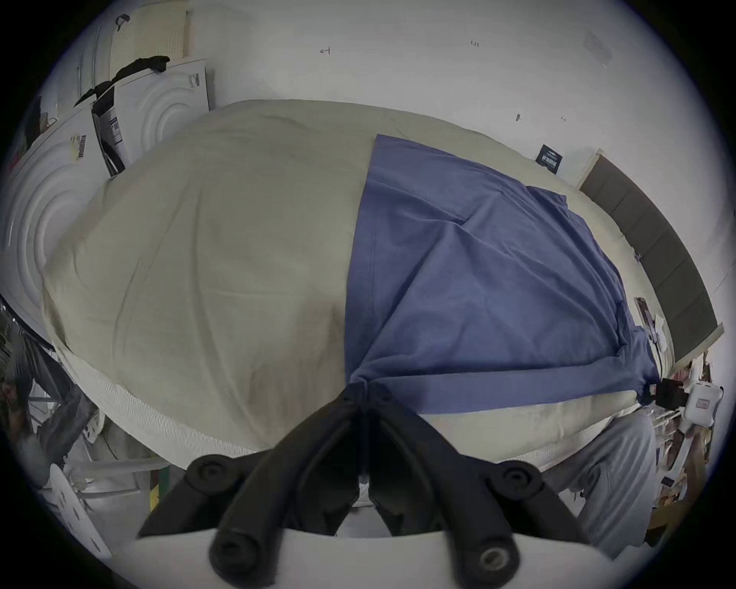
Question: Range to the spot at 249,285, in cm?
Answer: about 16.9 cm

Question: what is distance of the spot at 217,367 to the camera
Report lengths in cm.
Answer: about 13.4 cm

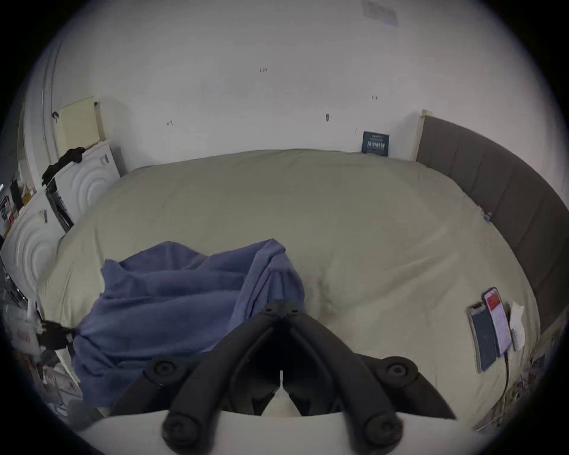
Question: Range to the spot at 356,110, in cm?
Answer: about 72.8 cm

Question: what is distance of the spot at 245,89 to the camera
Report lengths in cm.
Answer: about 69.1 cm

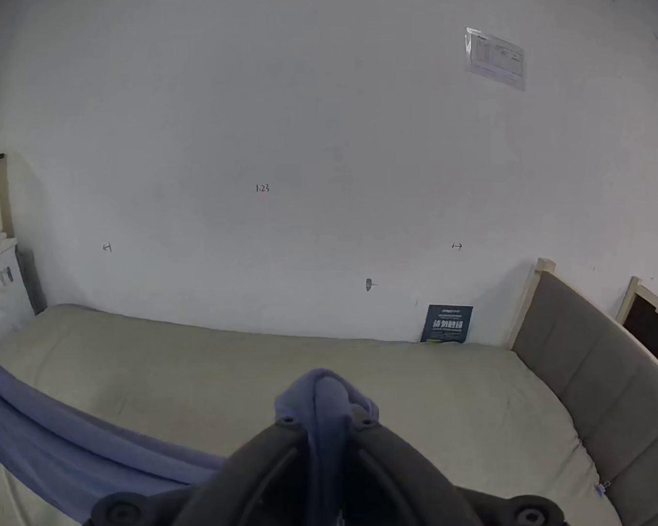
Question: Range to the spot at 171,394, in cm?
Answer: about 57.5 cm

Question: what is distance of the spot at 221,407 to the camera
Report lengths in cm.
Answer: about 56.6 cm

